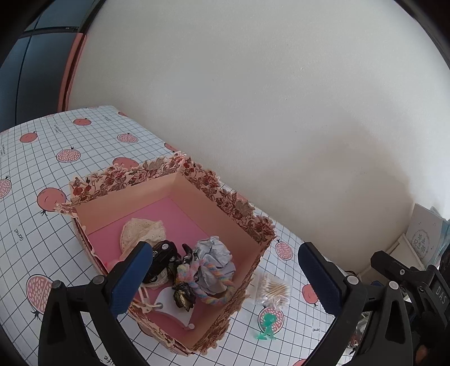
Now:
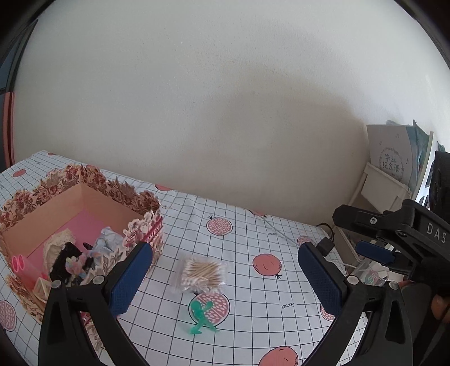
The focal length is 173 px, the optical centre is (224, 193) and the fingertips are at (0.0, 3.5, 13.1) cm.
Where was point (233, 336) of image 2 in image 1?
[281, 344]
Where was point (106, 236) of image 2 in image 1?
[214, 245]
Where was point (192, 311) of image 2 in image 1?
[260, 321]
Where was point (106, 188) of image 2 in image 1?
[215, 193]
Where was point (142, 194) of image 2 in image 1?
[259, 217]
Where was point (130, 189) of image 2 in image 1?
[248, 208]
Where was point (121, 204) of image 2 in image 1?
[227, 214]
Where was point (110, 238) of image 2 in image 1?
[219, 248]
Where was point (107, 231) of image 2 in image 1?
[216, 241]
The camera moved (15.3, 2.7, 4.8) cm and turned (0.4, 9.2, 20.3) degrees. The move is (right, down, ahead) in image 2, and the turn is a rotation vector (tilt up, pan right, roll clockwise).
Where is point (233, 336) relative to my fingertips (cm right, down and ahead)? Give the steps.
Match in image 1: (281, 344)
Lens distortion: too large to triangulate
Depth by eye ≈ 19.2 cm
Right of the camera ≈ 1.4 cm
Down from the camera ≈ 21.2 cm
From the fingertips = (right, down, depth) - fingertips = (1.4, 21.2, 19.2) - (0.0, 3.5, 13.1) = (1.4, 17.7, 6.1) cm
Between the fingers? no
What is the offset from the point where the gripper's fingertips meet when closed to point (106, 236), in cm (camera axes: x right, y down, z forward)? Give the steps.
Match in image 1: (214, 245)
Lens distortion: too large to triangulate
Depth by eye ≈ 21.1 cm
Right of the camera ≈ -17.9 cm
Down from the camera ≈ 6.5 cm
From the fingertips = (right, down, depth) - fingertips = (-17.9, 6.5, 21.1) - (0.0, 3.5, 13.1) = (-17.9, 3.0, 8.0) cm
Between the fingers? no
